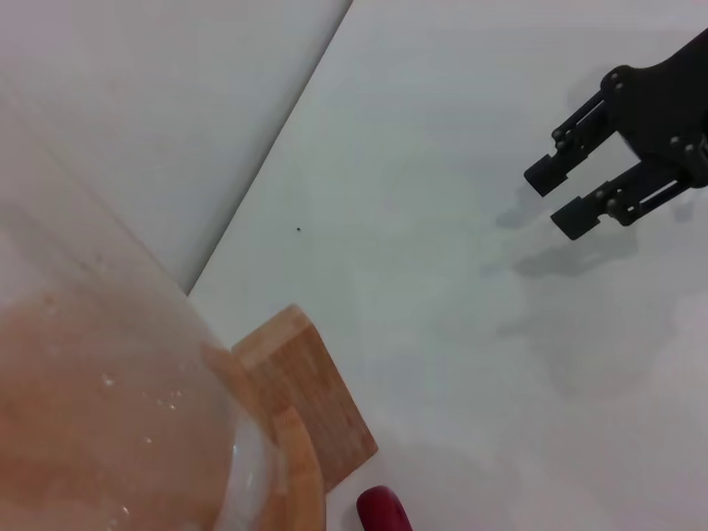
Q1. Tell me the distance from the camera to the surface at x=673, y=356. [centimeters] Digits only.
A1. 35.6

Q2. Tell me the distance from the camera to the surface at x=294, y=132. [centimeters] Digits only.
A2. 52.7

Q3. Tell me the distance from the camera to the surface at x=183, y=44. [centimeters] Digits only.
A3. 43.5

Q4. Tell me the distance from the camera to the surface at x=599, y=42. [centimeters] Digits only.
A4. 50.2

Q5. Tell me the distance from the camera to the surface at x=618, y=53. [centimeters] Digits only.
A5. 49.1

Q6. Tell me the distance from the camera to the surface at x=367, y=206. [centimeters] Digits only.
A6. 46.6

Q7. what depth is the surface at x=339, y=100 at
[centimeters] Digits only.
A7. 53.5

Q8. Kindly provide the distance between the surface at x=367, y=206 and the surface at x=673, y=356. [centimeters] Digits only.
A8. 21.1

